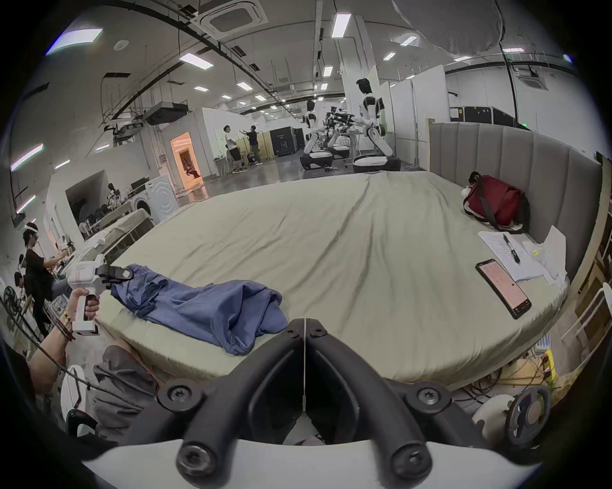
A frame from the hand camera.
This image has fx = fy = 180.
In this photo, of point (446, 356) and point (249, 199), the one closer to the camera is point (446, 356).
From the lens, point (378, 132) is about 2.11 metres away.
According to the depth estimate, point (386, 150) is 2.21 metres from the camera.
